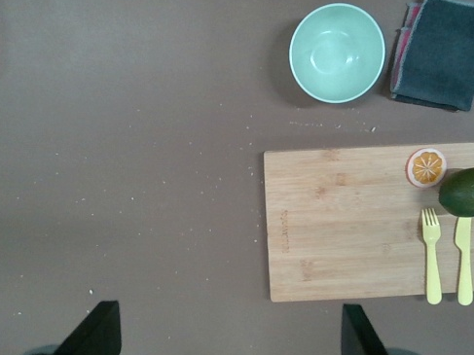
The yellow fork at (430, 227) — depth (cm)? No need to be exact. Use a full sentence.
The yellow fork at (430, 227) appears at a camera distance of 55 centimetres.
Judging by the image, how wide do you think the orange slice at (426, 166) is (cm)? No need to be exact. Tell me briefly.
The orange slice at (426, 166) is approximately 6 centimetres in width.
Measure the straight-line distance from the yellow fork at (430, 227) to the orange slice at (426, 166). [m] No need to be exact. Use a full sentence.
A string stretched from the yellow fork at (430, 227) to the orange slice at (426, 166) would measure 0.09 metres.
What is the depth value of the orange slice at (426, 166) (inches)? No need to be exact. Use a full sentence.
The camera is separated from the orange slice at (426, 166) by 21 inches.
